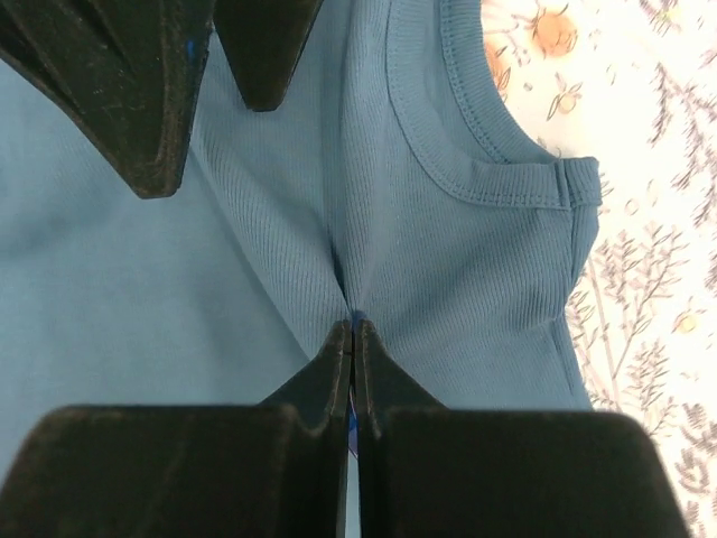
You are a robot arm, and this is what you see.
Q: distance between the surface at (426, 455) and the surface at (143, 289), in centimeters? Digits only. 18.3
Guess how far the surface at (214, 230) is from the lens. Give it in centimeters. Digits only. 18.4
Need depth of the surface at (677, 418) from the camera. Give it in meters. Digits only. 0.208
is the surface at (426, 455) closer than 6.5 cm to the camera Yes
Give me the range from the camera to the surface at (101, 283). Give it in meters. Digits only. 0.186
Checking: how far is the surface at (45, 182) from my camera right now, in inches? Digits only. 6.9
